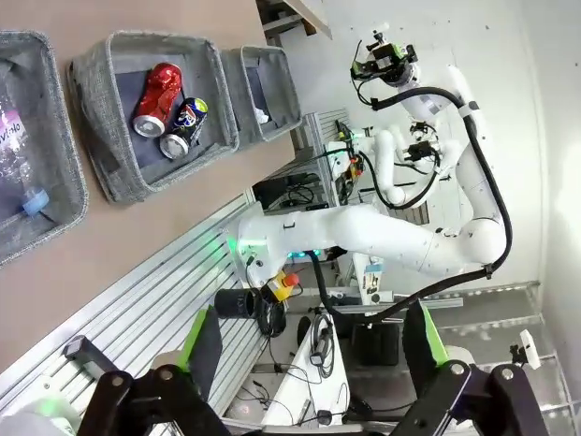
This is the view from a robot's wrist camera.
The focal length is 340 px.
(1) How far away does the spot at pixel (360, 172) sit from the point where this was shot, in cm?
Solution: approximately 238.1 cm
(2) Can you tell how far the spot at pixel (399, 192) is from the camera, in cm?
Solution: approximately 178.9 cm
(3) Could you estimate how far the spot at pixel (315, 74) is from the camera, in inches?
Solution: approximately 130.1 in
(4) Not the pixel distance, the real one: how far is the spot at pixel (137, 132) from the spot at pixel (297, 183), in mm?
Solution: approximately 1932 mm
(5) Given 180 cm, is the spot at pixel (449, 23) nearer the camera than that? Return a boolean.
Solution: false
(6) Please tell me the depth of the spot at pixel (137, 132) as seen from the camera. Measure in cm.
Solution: approximately 47.7 cm
